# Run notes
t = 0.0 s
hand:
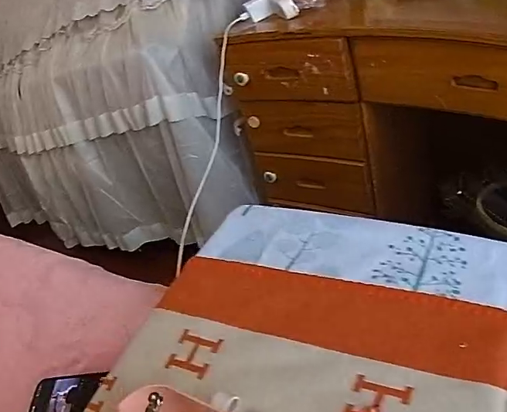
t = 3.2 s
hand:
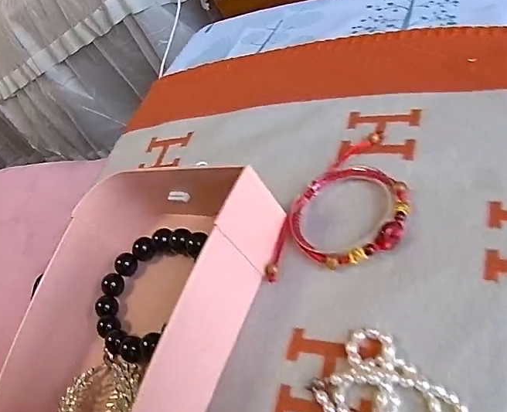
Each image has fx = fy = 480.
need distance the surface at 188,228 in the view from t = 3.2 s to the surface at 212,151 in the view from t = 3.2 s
6.9cm
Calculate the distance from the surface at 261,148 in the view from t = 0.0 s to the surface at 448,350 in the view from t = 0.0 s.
96.1cm
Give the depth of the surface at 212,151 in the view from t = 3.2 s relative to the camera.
34.0cm
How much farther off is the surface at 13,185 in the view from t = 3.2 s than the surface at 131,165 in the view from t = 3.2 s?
50.6cm
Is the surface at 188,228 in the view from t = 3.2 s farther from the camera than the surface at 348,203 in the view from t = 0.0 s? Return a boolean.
false
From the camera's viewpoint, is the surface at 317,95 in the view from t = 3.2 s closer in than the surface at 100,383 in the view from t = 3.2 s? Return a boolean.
false
